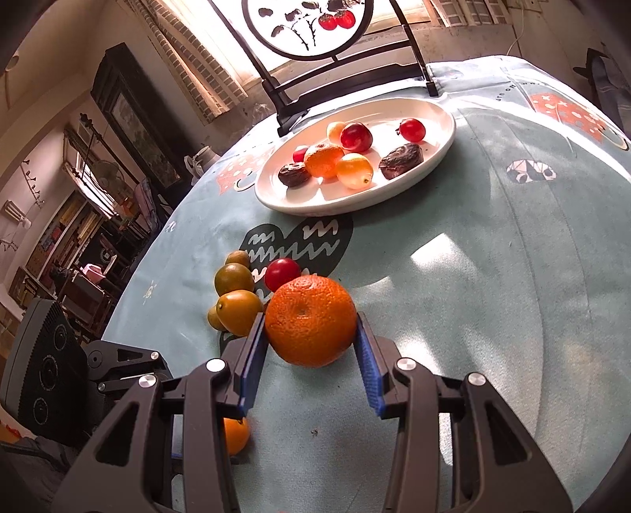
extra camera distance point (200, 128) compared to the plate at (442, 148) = 117 cm
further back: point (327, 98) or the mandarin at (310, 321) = Point (327, 98)
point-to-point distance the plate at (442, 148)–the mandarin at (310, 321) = 17 cm
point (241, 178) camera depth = 43 cm
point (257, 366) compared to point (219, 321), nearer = Point (257, 366)
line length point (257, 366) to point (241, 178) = 41 cm
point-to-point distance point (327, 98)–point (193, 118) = 130 cm
